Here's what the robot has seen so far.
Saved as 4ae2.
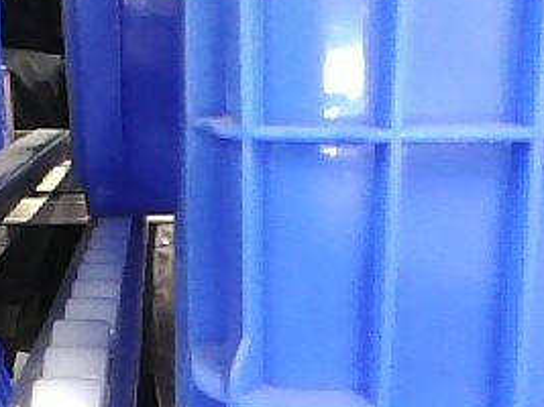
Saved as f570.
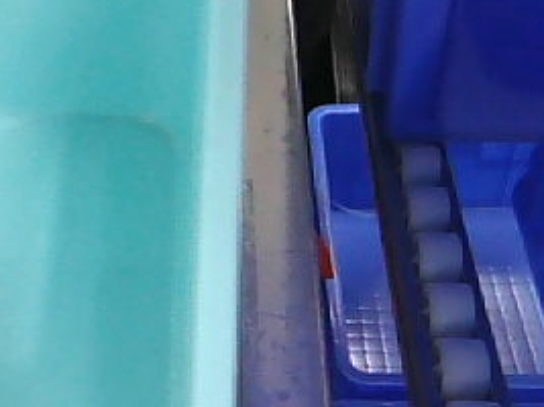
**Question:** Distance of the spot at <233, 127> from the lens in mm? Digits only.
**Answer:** 148

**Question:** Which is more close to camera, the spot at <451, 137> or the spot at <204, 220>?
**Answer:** spot at <204, 220>

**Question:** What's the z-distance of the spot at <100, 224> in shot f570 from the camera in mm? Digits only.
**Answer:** 226

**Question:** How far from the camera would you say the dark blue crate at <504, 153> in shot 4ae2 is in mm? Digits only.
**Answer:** 212

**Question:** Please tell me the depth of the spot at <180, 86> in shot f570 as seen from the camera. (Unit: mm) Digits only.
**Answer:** 243

